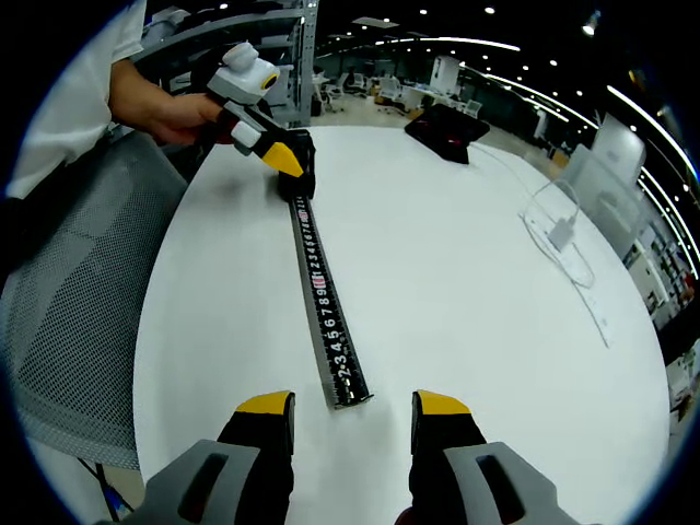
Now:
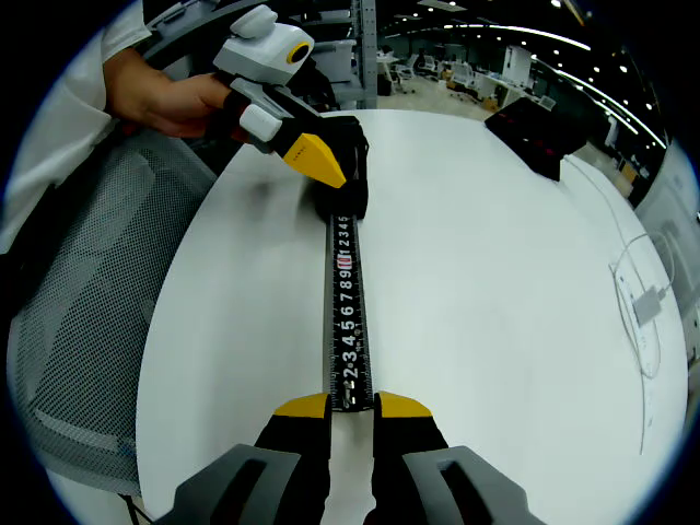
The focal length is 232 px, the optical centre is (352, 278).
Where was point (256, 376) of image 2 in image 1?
[252, 302]
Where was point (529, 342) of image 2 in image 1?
[451, 259]
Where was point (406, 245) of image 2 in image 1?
[347, 211]
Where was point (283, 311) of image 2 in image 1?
[266, 257]
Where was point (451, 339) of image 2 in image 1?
[389, 259]
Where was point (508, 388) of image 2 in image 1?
[442, 287]
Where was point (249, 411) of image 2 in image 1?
[249, 329]
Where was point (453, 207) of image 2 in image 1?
[378, 187]
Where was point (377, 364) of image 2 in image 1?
[341, 278]
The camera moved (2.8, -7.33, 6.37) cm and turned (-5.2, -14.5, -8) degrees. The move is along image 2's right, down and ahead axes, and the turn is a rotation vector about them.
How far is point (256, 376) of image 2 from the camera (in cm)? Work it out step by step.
Same point in image 1: (252, 302)
Lens distortion: too large to triangulate
Depth ≈ 14.0 cm
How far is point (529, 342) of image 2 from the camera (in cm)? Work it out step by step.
Same point in image 1: (451, 259)
Lens distortion: too large to triangulate
Depth ≈ 14.1 cm
